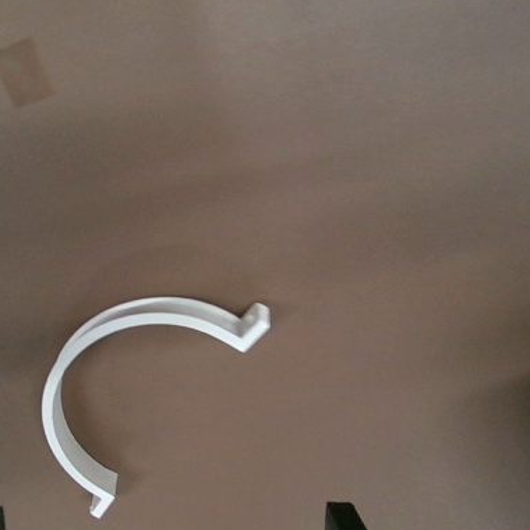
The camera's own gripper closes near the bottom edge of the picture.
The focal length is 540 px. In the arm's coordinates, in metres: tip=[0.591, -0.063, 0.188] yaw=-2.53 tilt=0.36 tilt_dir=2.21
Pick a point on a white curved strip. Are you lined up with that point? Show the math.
White curved strip: at (180, 311)
Where the gripper would land: (180, 275)
Gap right in the picture ~ 0.000 m
Gap up in the picture ~ -0.019 m
Picture right, in the arm's axes = (cos(yaw), sin(yaw)) = (cos(-2.53), sin(-2.53)) = (-0.819, -0.574)
Picture up, in the arm's axes = (-sin(yaw), cos(yaw)) = (0.574, -0.819)
Move = gap right * picture right + gap up * picture up = 0.000 * (-0.819, -0.574) + (-0.019) * (0.574, -0.819) = (-0.011, 0.016) m
New position = tip + move = (0.591, -0.063) + (-0.011, 0.016) = (0.580, -0.047) m
Length of the move = sqrt((-0.011)**2 + 0.016**2) = 0.019 m
Lined up (within 0.02 m)? 0.019 < 0.02, so yes
